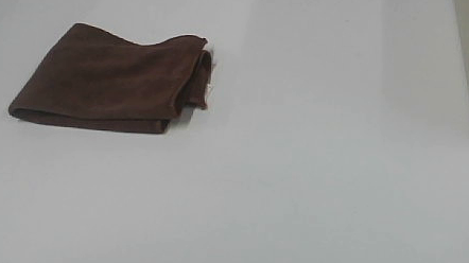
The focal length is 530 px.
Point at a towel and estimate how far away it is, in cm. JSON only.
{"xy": [113, 77], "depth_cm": 54.2}
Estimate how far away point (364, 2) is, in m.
0.632
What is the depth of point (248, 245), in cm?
42.1
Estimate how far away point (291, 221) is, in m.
0.435
